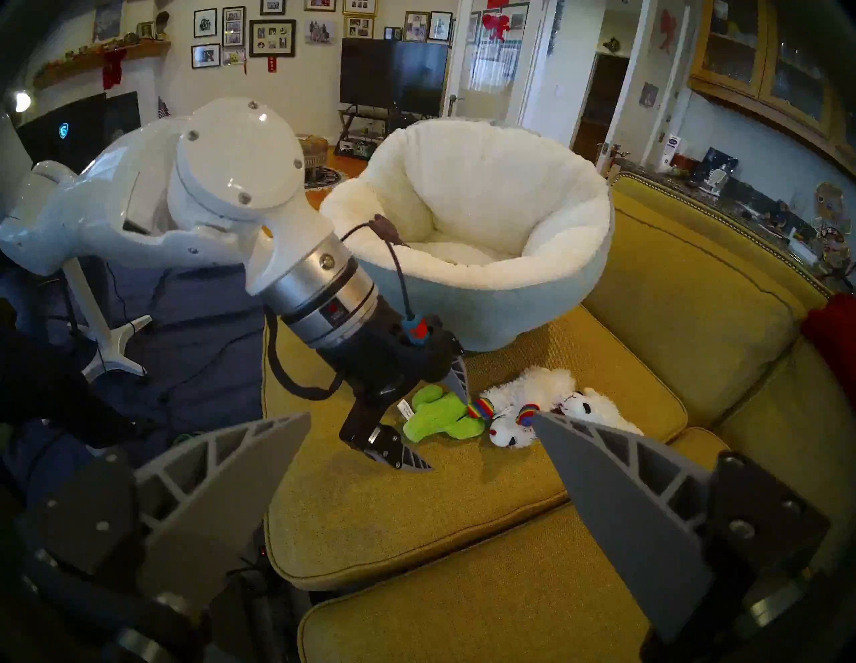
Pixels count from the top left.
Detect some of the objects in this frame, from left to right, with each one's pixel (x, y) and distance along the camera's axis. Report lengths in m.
1. framed picture: [206, 55], 3.212 m
2. framed picture: [269, 37], 3.392 m
3. framed picture: [317, 31], 3.538 m
4. framed picture: [357, 26], 3.658 m
5. black flat-screen television: [409, 77], 3.610 m
6. framed picture: [416, 26], 3.669 m
7. green plush toy: [435, 412], 0.417 m
8. framed picture: [440, 22], 3.551 m
9. framed picture: [474, 27], 2.843 m
10. white fluffy pet bed: [506, 231], 0.598 m
11. framed picture: [517, 13], 2.460 m
12. yellow sofa: [690, 324], 0.563 m

